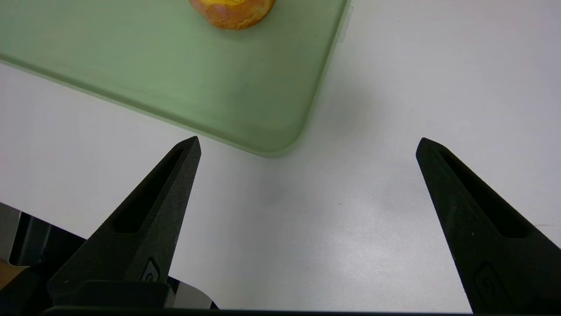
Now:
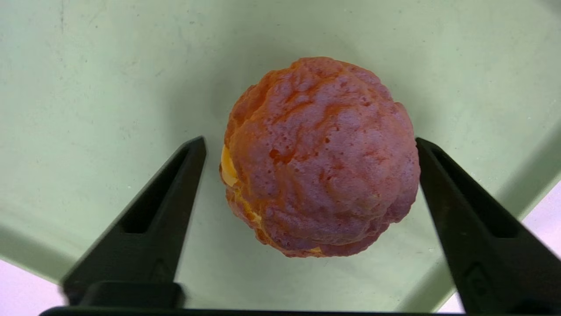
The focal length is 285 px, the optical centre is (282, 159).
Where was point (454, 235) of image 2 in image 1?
on the gripper
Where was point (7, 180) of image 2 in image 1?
[87, 54]
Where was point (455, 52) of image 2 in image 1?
out of view
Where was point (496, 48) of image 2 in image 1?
out of view
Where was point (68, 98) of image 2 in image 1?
out of view
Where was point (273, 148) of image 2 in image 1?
out of view
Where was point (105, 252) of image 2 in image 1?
on the gripper
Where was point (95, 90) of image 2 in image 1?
out of view
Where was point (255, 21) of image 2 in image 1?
out of view
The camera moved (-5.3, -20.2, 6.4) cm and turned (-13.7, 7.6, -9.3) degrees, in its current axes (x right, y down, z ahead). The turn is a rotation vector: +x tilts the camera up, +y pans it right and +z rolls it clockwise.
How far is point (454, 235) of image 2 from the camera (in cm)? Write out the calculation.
Same point in image 1: it moves with the camera, so can't triangulate
Estimated depth ≈ 8.7 cm
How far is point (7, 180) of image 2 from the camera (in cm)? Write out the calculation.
Same point in image 1: (87, 54)
Lens distortion: small
With the camera's turn undone = (87, 54) rotated by (13.7, -7.6, 9.3) degrees = (20, -97)
Parallax in y = -97 - 180 = -277 px
Pixels from centre = -97 - 159 = -256 px
Depth = (focal length * move down - pixels from centre * move ahead) / parallax = (285 * (-20.2) - (-256) * 6.4) / (-277) = (-5757 - (-1638.4)) / (-277) = -4118.6 / (-277) = 14.9 cm
